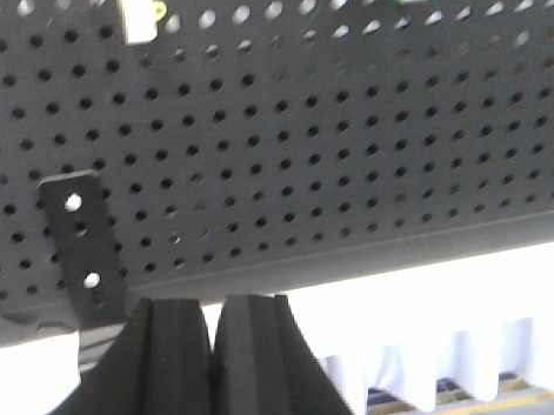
The true width of the black bracket at pixel (85, 243) is 31 mm.
Measured point to point, the black bracket at pixel (85, 243) and the yellowish switch at pixel (134, 4) are 125 mm apart.
Of the black bracket at pixel (85, 243) and the yellowish switch at pixel (134, 4), the camera is farther from the black bracket.
